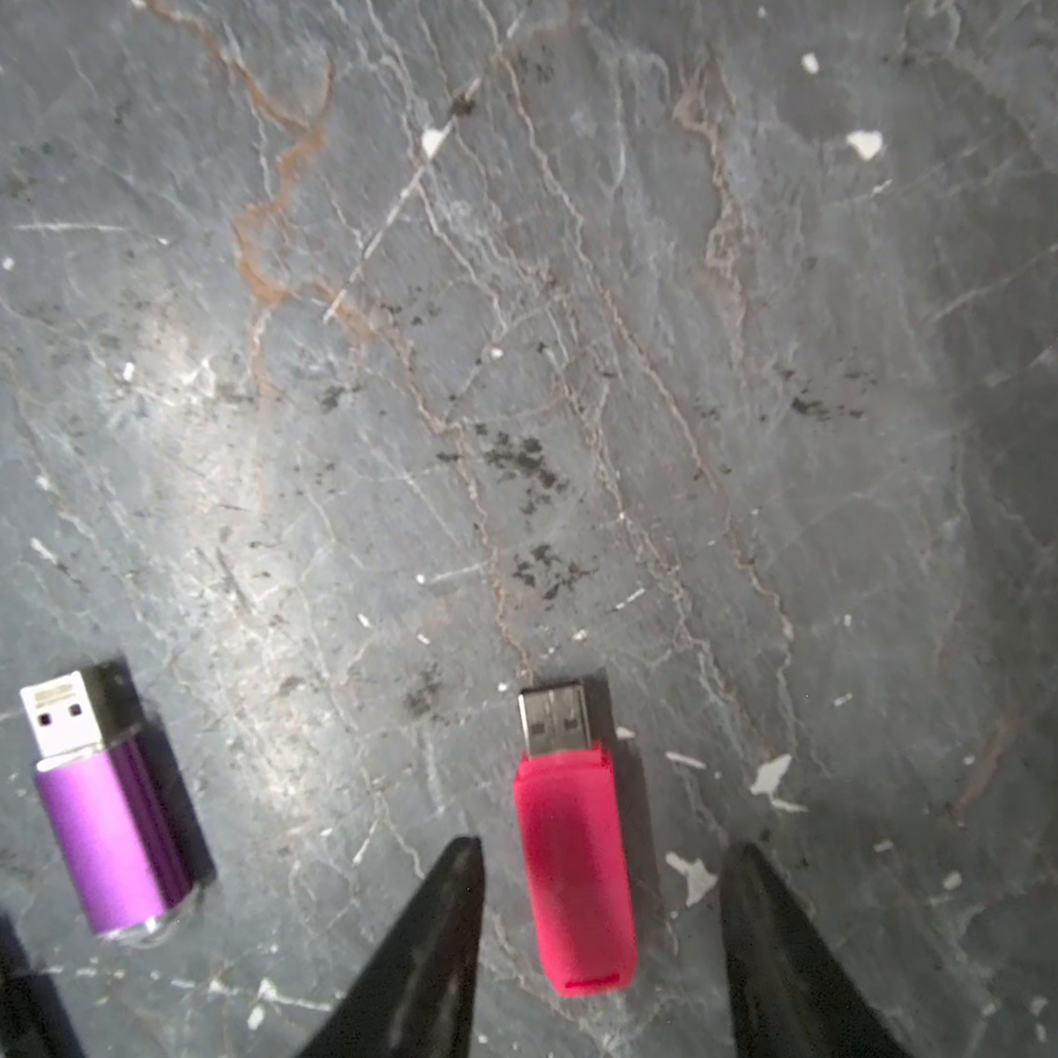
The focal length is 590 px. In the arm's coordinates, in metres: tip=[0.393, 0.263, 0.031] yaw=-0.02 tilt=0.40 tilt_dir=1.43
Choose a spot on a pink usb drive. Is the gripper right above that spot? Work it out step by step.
Pink usb drive: pixel (562, 787)
Going straight down, the gripper lands at: (612, 826)
Gap right in the picture ≈ -0.009 m
Gap up in the picture ≈ 0.007 m
Picture right, in the arm's axes = (cos(yaw), sin(yaw)) = (cos(-0.02), sin(-0.02)) = (1.000, -0.020)
Picture up, in the arm's axes = (-sin(yaw), cos(yaw)) = (0.020, 1.000)
Move = gap right × picture right + gap up × picture up = -0.009 × (1.000, -0.020) + 0.007 × (0.020, 1.000) = (-0.009, 0.007) m
Goal = tip + move = (0.393, 0.263) + (-0.009, 0.007) = (0.384, 0.270) m
Distance to move = √((-0.009)² + 0.007²) = 0.011 m
Lined up (within 0.02 m)? 0.011 < 0.02, so yes
